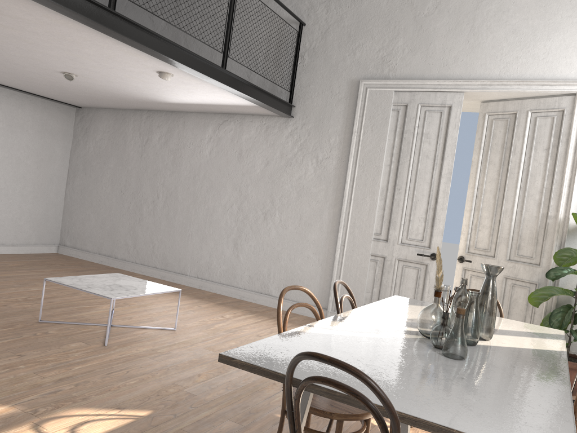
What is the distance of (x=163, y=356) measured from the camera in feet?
13.1

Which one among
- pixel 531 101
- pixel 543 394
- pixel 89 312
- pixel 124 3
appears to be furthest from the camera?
pixel 124 3

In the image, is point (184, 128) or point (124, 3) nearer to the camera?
point (184, 128)

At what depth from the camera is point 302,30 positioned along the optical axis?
21.0 feet

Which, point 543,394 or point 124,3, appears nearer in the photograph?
point 543,394

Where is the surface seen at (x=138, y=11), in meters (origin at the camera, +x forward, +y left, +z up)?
(7.77, 2.33, 3.25)

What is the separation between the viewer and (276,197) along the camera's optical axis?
21.3 feet

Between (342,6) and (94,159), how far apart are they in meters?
4.59

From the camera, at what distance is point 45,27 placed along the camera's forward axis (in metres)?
4.00

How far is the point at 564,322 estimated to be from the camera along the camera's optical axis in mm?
4371

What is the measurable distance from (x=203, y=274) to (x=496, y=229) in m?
3.85

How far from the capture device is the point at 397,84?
19.0 feet

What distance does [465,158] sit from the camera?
44254 mm

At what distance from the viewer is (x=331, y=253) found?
240 inches

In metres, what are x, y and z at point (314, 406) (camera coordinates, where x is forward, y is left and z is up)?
(2.23, -0.11, -0.83)

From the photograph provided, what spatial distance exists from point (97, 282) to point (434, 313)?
3235 millimetres

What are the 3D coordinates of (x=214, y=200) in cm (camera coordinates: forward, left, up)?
(695, 103, 28)

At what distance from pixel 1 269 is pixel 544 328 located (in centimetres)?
626

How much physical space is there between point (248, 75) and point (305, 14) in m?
1.08

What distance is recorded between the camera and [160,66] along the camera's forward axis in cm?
472

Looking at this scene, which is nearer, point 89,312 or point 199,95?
point 89,312

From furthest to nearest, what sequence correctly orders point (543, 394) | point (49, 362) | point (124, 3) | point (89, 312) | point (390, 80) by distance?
point (124, 3), point (390, 80), point (89, 312), point (49, 362), point (543, 394)

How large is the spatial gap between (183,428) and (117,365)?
1.07 meters
